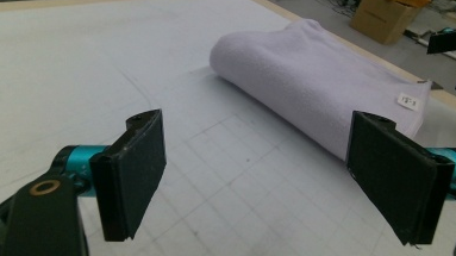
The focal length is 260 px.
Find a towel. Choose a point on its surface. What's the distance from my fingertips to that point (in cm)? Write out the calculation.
Where the fingertips would meet: pixel (253, 130), depth ≈ 11.4 cm
Towel: pixel (312, 80), depth ≈ 22.1 cm
Forward = object depth - fingertip depth = 22.1 - 11.4 = 10.7 cm
Right of the fingertips ≈ 6.0 cm
Down from the fingertips ≈ -3.5 cm
Distance = sqrt(forward^2 + right^2 + down^2) = sqrt(10.7^2 + 6.0^2 + (-3.5)^2) = 12.8 cm
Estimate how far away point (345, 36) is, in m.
2.376
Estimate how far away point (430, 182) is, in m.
0.062
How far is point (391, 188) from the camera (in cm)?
7.6
